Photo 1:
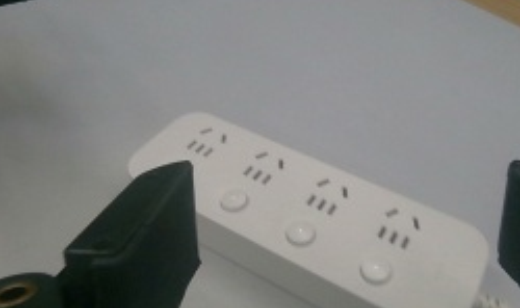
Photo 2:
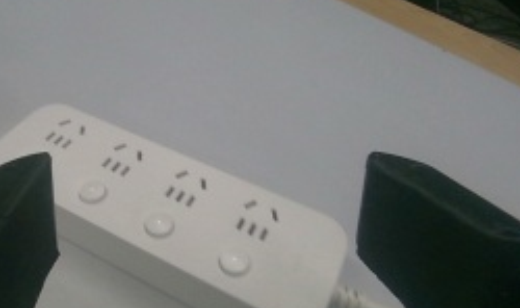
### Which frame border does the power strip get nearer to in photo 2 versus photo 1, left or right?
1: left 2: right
1: left

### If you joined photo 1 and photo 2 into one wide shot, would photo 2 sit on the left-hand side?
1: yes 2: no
2: no

